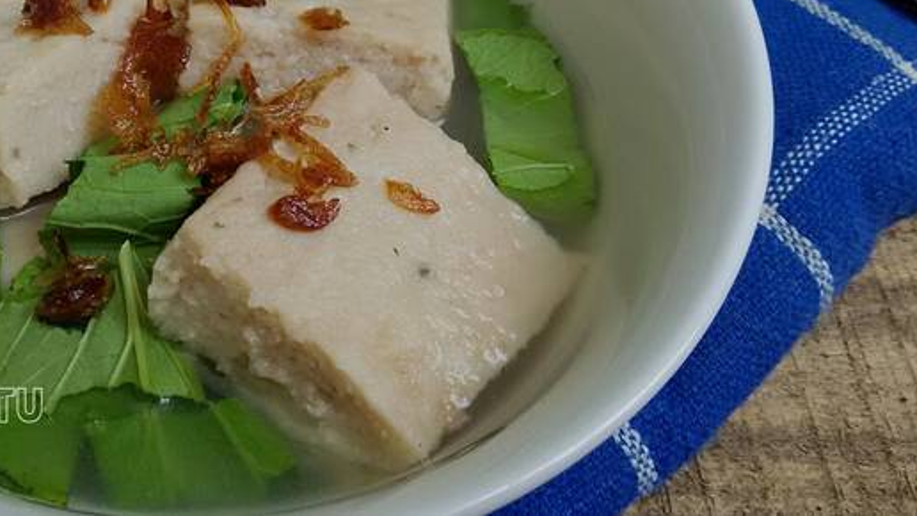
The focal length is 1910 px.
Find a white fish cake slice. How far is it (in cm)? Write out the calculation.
Position in the image: (363, 287)
Edges: (153, 319), (573, 258)
Size in pixels = √((573 − 153)² + (319 − 258)²) = 424 px
Real size ≈ 6.2 cm
Depth = focal length × real size ÷ size in pixels = 1910 × 6.2 ÷ 424 = 27.9 cm
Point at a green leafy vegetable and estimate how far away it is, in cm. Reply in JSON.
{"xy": [66, 347], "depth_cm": 28.1}
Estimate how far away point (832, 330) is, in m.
0.319
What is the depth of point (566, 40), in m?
0.332
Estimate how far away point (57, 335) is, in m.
0.282
